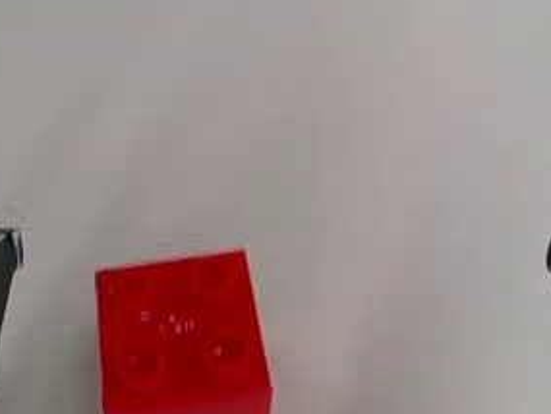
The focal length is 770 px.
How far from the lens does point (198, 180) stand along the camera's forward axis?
0.211 m

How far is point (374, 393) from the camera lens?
6.90 inches

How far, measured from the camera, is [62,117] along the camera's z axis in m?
0.224

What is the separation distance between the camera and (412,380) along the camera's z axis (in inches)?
6.95

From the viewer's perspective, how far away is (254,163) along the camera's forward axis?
0.705ft

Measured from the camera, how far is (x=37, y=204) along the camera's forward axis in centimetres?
20.7

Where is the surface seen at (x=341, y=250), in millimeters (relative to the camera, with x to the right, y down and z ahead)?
(17, 11, 197)

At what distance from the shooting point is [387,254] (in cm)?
19.6

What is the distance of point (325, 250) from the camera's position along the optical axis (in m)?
0.197

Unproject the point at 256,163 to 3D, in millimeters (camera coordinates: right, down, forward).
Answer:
(-6, -12, 215)

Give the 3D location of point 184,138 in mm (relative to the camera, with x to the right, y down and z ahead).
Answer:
(-26, -20, 220)

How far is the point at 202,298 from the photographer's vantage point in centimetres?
14.6
